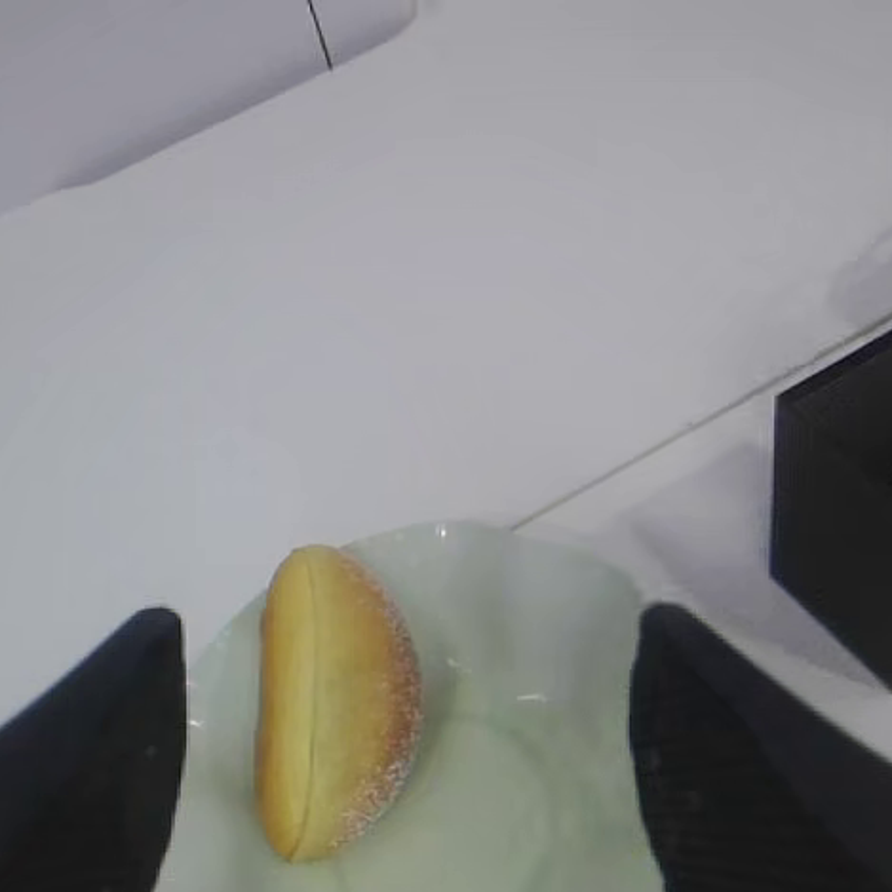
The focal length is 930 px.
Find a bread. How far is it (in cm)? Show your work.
Position in the image: (331, 700)
Endpoints: (332, 854), (346, 554)
Size in pixels = √((346 − 332)² + (854 − 554)²) = 300 px
True size ≈ 11.1 cm
Depth = focal length × true size ÷ size in pixels = 930 × 11.1 ÷ 300 = 34.4 cm
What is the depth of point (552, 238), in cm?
62.3
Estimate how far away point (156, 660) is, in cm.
10.5
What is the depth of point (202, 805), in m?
0.364
